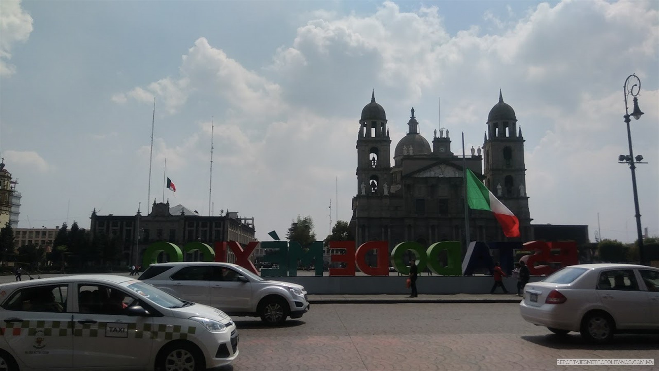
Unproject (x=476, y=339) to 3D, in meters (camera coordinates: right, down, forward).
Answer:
(2.97, 3.12, 10.45)

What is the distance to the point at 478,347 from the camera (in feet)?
31.7

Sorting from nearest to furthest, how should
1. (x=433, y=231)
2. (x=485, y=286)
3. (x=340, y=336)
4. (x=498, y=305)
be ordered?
(x=340, y=336) < (x=498, y=305) < (x=485, y=286) < (x=433, y=231)

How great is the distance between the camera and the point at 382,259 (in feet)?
85.5

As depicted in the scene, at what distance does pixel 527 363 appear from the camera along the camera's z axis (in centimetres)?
832

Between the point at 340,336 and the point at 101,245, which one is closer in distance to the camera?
the point at 340,336

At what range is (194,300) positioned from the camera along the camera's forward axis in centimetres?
1291

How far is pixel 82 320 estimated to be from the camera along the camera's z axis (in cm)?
725

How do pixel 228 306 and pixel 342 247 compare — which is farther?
pixel 342 247

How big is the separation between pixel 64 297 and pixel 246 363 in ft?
9.66

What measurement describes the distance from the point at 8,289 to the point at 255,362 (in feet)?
12.6

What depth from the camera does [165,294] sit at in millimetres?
8414

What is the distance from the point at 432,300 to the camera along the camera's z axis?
67.8 ft

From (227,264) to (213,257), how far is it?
11.9m

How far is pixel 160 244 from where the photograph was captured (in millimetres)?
24516

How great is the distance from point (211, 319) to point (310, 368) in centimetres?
170

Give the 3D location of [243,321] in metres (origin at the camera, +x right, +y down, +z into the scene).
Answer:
(-2.29, 3.61, 13.75)

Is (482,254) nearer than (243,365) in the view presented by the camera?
No

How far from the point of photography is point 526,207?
241 feet

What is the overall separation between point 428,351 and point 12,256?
236 feet

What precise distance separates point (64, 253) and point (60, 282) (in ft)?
231

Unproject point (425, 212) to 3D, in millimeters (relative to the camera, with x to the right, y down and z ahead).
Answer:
(13914, 3903, 74875)

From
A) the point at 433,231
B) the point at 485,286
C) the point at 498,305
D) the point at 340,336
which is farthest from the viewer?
the point at 433,231
